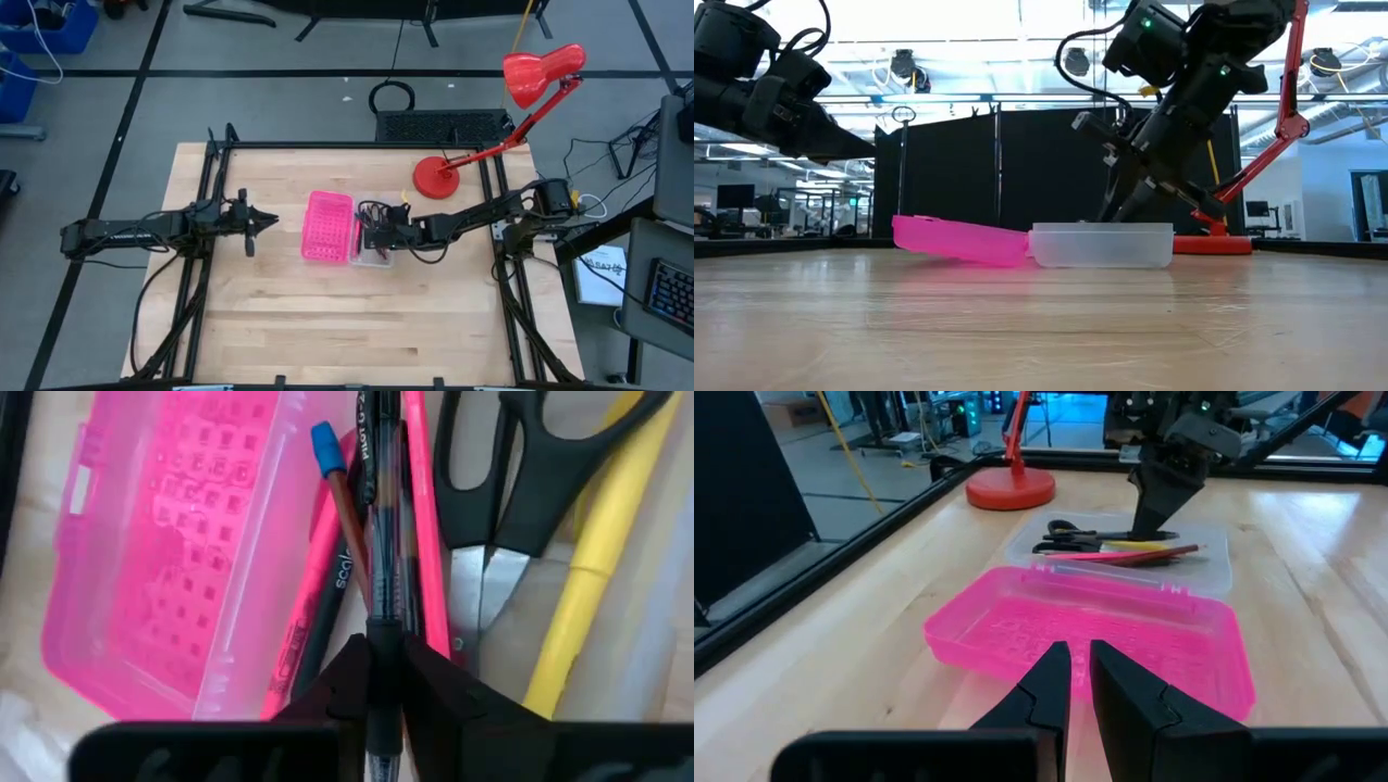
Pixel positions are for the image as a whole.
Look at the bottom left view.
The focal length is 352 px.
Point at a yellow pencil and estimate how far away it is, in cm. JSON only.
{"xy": [591, 566], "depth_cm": 9.6}
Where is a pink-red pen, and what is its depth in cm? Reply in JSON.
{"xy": [422, 511], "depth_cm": 11.7}
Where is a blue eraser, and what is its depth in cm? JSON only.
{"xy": [328, 450], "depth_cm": 13.3}
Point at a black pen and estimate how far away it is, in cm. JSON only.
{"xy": [381, 554], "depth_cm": 9.6}
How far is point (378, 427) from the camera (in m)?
0.098
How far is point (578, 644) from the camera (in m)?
0.098
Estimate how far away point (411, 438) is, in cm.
12.0
